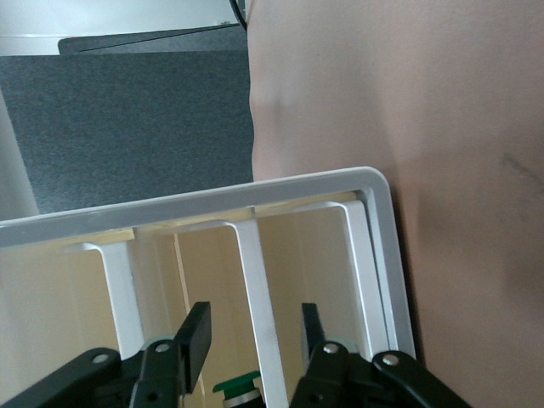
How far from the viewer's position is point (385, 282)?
0.641 feet

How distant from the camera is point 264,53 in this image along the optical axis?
0.440 metres

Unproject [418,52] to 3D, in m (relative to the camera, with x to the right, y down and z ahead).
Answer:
(0.072, -0.078, 0.163)

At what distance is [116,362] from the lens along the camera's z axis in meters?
0.108

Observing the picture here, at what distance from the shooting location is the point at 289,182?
6.92 inches

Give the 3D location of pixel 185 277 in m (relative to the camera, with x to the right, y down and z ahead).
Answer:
(-0.057, 0.045, 0.210)

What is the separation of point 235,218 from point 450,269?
11.3cm

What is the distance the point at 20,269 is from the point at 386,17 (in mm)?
237

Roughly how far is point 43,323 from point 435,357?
222 millimetres

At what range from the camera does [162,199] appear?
15.9 centimetres

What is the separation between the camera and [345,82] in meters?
0.240

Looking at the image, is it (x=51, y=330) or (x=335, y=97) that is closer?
(x=51, y=330)

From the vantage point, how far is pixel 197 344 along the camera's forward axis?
0.449 ft

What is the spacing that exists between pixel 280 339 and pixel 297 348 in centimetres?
1.5

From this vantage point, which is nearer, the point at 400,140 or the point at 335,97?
the point at 400,140

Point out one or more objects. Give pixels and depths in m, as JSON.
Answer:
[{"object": "white handle", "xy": [254, 289], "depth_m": 0.182}]

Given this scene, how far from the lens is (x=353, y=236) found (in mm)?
198
